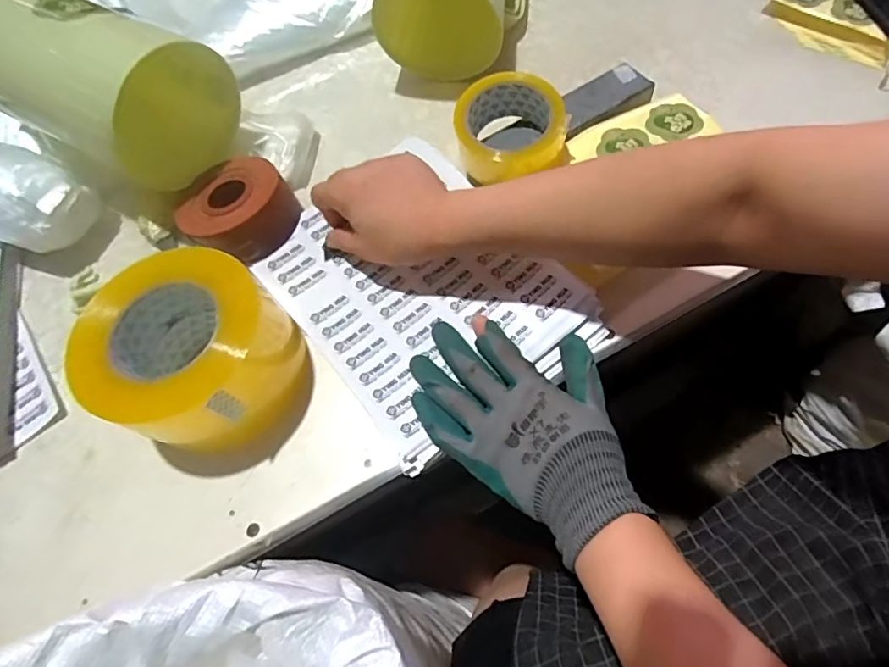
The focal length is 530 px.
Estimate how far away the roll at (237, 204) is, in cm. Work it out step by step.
Endpoints: (185, 238), (276, 168)
Physical span: about 10.9 cm
Span in pixels = sqrt((276 - 185)^2 + (238 - 168)^2) = 115 px
Depth = focal length * physical span / span in pixels = 530 * 10.9 / 115 = 50.2 cm
